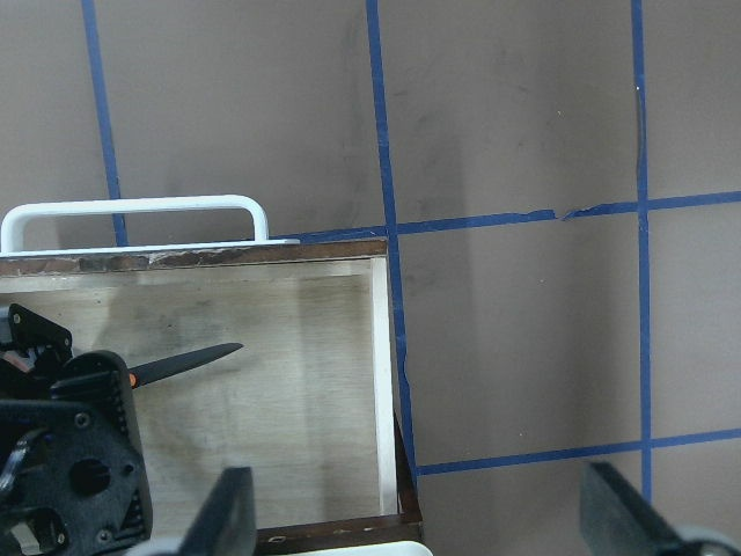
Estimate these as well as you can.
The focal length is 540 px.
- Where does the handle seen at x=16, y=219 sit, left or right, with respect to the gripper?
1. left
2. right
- 1. left
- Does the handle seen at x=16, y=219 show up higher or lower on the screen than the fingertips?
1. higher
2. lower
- 1. higher
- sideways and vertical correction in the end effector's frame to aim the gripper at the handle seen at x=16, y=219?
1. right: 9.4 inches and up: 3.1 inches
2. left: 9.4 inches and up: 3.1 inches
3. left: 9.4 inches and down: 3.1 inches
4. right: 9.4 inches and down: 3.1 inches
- 2. left: 9.4 inches and up: 3.1 inches
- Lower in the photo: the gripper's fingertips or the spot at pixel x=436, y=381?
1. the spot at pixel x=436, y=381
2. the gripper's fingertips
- 2. the gripper's fingertips
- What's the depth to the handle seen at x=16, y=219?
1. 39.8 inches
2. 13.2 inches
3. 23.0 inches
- 2. 13.2 inches
